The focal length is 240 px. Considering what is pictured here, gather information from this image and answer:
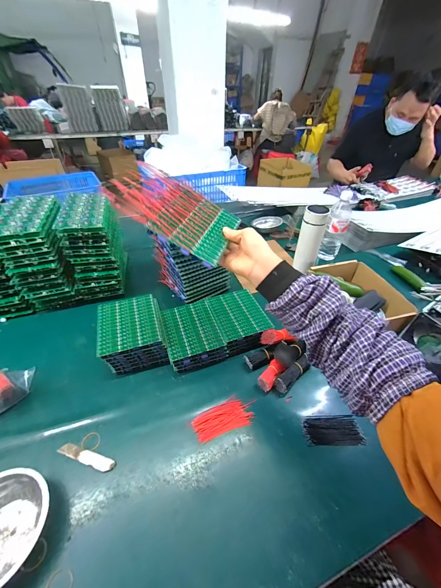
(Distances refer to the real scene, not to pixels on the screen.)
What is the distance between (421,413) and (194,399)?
14.20 inches

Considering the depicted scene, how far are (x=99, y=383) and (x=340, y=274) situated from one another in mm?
728

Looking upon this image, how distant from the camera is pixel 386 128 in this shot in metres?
1.31

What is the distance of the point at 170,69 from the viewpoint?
4.989 feet

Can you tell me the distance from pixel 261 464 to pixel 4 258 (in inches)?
26.73

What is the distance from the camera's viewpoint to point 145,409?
0.46 meters

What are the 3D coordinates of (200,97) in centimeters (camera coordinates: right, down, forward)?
(-13.1, -130.7, 158.0)

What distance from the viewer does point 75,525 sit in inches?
13.28

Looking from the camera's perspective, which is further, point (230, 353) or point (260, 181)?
point (260, 181)

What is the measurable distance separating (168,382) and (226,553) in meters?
0.27

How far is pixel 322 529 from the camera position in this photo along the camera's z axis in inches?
13.29

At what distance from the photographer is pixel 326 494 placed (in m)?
0.37

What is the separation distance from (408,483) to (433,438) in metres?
0.06

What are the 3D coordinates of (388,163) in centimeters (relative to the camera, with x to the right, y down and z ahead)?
(103.8, -80.9, 146.5)

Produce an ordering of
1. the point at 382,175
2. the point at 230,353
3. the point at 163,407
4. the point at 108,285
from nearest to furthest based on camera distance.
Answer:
the point at 163,407, the point at 230,353, the point at 108,285, the point at 382,175

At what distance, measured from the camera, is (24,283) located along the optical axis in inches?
22.57

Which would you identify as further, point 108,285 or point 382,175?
point 382,175

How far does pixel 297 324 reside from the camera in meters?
0.34

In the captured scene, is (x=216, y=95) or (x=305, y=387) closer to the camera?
(x=305, y=387)

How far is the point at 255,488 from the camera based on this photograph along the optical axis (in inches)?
14.74

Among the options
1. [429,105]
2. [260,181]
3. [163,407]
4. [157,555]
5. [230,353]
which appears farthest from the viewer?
[260,181]

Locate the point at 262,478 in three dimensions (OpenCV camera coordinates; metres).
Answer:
(0.067, 0.299, 0.384)

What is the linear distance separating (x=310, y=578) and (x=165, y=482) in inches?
8.87
